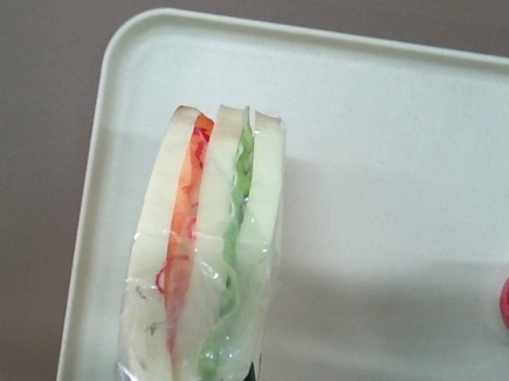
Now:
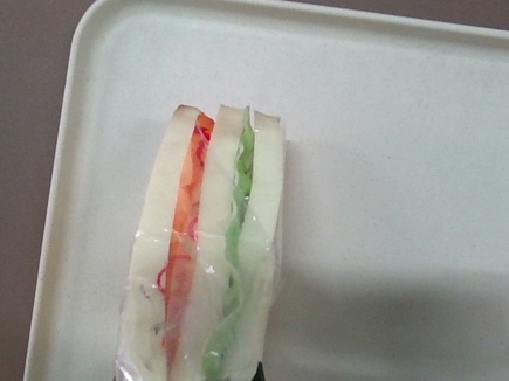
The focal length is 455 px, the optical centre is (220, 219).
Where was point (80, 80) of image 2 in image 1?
[109, 93]
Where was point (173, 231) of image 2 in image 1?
moved
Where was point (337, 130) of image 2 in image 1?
[337, 139]
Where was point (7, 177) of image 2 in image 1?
[42, 179]
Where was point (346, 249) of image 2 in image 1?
[346, 243]
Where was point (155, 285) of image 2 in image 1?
moved
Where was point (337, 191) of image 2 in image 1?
[337, 192]
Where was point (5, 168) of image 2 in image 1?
[39, 172]
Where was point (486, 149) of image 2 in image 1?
[466, 155]
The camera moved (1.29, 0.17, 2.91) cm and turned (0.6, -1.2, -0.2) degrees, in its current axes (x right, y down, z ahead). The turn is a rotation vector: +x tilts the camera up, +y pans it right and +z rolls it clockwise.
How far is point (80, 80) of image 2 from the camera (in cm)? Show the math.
Match in image 1: (109, 93)
Lens distortion: small
Without the rotation = (109, 93) rotated by (-0.6, 1.2, 0.2) degrees = (120, 98)
Shift in x = 120 - 80 = 40 px
Pixels from centre = 120 - 220 = -100 px
Depth = (focal length * move right - pixels from centre * move ahead) / shift = (455 * 1.29 - (-100) * 2.91) / 40 = (586.95 - (-291)) / 40 = 877.95 / 40 = 21.9 cm
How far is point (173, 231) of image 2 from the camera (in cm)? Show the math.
Match in image 1: it moved, so can't triangulate
Estimated depth: about 12.4 cm
